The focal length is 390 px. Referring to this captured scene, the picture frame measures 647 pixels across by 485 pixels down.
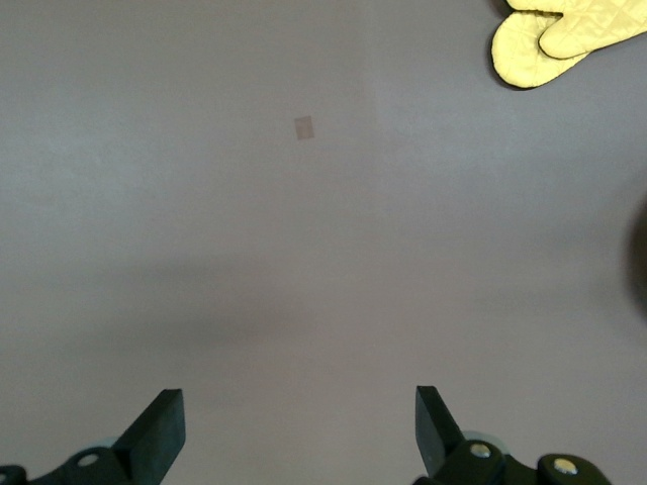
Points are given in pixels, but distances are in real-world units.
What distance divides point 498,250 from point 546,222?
0.08 metres

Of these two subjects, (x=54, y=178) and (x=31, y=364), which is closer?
(x=54, y=178)

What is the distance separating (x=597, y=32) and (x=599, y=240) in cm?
28.0

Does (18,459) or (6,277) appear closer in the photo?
(6,277)

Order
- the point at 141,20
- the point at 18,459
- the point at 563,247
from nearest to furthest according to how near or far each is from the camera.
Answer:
the point at 141,20, the point at 563,247, the point at 18,459

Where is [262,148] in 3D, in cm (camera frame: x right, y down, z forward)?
(-8.9, -13.8, 54.5)

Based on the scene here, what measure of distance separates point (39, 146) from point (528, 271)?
720mm

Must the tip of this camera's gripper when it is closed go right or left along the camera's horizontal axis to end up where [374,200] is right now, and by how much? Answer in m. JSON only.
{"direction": "right", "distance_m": 0.078}

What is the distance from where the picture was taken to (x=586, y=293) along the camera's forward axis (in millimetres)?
574

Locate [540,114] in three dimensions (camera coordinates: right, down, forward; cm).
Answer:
(29.5, -18.3, 53.7)

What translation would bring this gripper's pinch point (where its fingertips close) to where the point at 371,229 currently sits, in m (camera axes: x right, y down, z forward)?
(0.074, -0.087, 0.396)

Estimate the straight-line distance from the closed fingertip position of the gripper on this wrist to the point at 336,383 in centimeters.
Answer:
45.6

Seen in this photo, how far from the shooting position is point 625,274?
1.867 feet

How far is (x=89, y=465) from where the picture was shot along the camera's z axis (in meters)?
0.10

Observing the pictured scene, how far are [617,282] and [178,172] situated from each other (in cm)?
65.6

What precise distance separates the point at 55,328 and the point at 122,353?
107mm

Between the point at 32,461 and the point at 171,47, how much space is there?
666 mm

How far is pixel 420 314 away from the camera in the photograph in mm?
579

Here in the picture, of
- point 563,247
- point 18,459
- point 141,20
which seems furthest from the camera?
point 18,459

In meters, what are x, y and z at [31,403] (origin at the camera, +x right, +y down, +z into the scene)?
(-0.457, 0.243, 0.603)

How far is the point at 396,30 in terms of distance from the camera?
1.713 ft

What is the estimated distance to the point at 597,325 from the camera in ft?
1.91

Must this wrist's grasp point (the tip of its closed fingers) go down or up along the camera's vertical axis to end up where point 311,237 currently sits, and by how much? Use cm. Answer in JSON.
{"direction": "up", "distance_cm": 7.5}

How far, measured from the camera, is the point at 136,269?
1.874 ft

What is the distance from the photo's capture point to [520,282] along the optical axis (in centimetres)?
57.2

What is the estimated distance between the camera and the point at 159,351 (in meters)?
0.59

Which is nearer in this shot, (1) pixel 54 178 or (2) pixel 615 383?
(1) pixel 54 178
